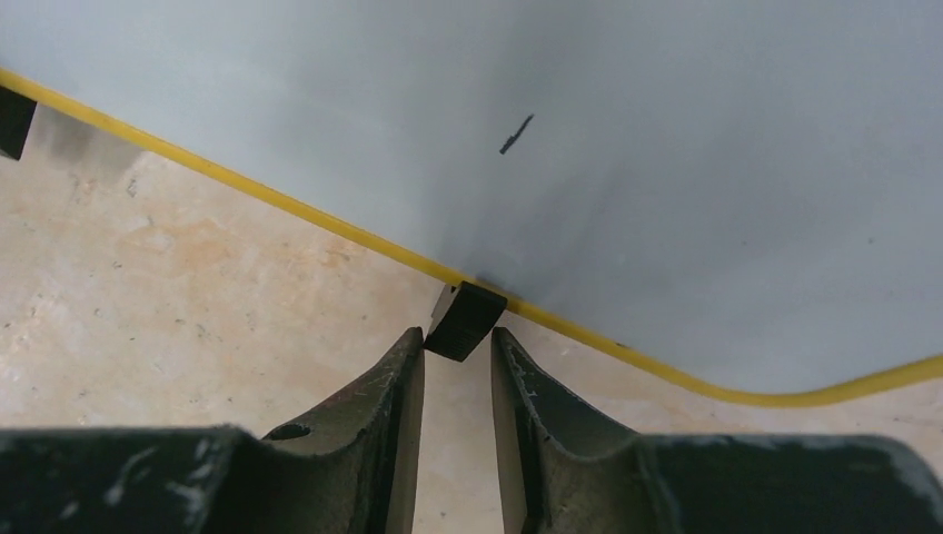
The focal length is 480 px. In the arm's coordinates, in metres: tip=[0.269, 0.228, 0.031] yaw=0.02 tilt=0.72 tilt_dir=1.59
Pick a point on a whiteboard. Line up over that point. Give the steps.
Whiteboard: at (702, 208)
Going straight down, the gripper lands at: (459, 336)
Gap right in the image ≈ 0.080 m
Gap up in the image ≈ 0.039 m
Image right, in the arm's axes = (cos(yaw), sin(yaw)) = (cos(0.02), sin(0.02)) = (1.000, 0.020)
Image up, in the arm's axes = (-sin(yaw), cos(yaw)) = (-0.020, 1.000)
Move = gap right · image right + gap up · image up = 0.080 · (1.000, 0.020) + 0.039 · (-0.020, 1.000) = (0.079, 0.041) m
New position = tip + move = (0.269, 0.228) + (0.079, 0.041) = (0.348, 0.269) m
Distance to move = √(0.079² + 0.041²) = 0.089 m
Lined up to begin with (within 0.02 m)? 0.089 ≥ 0.02, so no
